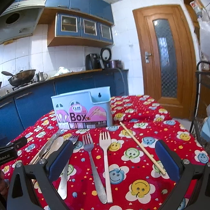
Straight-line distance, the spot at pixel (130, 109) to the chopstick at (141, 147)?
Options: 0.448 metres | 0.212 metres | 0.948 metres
0.212 metres
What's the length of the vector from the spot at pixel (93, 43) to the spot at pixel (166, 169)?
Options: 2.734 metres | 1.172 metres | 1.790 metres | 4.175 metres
1.790 metres
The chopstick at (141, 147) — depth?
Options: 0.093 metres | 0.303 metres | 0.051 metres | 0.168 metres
0.168 metres
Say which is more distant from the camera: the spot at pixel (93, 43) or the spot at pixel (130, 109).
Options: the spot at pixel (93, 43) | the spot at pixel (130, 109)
the spot at pixel (93, 43)
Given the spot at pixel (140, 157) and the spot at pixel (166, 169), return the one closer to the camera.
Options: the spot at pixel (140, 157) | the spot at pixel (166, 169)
the spot at pixel (166, 169)
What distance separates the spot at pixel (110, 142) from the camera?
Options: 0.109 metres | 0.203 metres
0.203 metres
